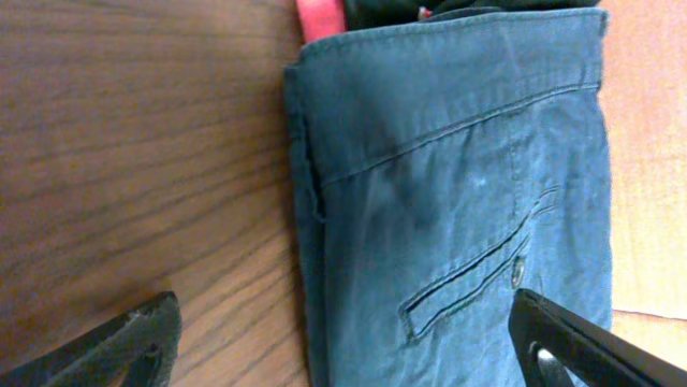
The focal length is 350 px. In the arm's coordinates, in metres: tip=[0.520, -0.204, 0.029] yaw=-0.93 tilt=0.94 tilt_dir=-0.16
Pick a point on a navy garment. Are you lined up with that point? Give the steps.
Navy garment: pixel (452, 173)
Where the gripper would land if it went straight down: (264, 304)
Offset right in the picture ≈ 0.048 m
Offset up in the picture ≈ 0.048 m
Picture right, in the arm's axes = (cos(yaw), sin(yaw)) = (cos(-0.93), sin(-0.93)) = (0.598, -0.802)
Picture up, in the arm's axes = (-sin(yaw), cos(yaw)) = (0.802, 0.598)
Move = offset right × picture right + offset up × picture up = 0.048 × (0.598, -0.802) + 0.048 × (0.802, 0.598) = (0.067, -0.010) m
Target = tip + move = (0.520, -0.204) + (0.067, -0.010) = (0.587, -0.214) m
Distance to move = √(0.067² + (-0.010)²) = 0.068 m
Lined up (within 0.02 m)? 0.068 ≥ 0.02, so no
